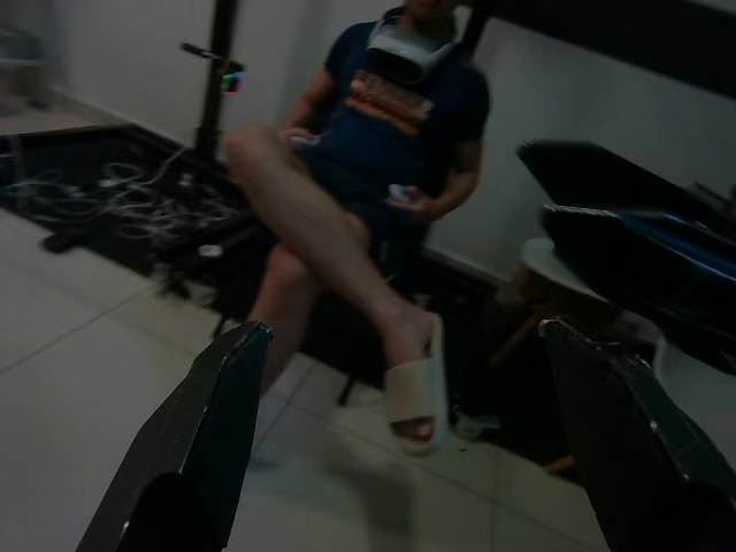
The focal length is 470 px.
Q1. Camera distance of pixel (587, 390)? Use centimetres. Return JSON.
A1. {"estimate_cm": 8.8}

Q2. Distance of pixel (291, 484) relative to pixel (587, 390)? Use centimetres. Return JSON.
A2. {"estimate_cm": 98.4}

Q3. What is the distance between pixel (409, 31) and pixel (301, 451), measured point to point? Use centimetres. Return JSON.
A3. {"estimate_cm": 98.0}

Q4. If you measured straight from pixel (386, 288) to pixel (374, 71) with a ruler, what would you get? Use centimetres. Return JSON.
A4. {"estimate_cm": 55.6}

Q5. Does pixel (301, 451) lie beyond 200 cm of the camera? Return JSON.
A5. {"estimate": false}

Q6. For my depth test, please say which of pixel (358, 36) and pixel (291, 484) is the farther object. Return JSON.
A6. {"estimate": "pixel (358, 36)"}

